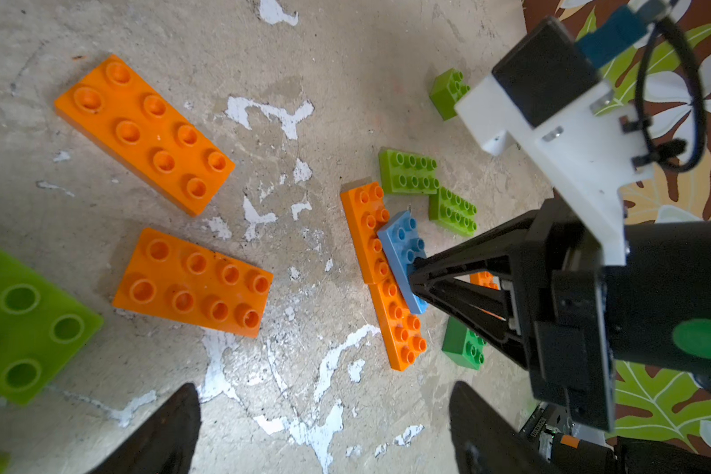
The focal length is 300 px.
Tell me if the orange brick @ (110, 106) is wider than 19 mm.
Yes
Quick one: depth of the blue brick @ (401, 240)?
About 20.8 cm
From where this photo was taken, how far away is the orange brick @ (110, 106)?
About 12.0 cm
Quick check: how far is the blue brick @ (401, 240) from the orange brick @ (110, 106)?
About 17.2 cm
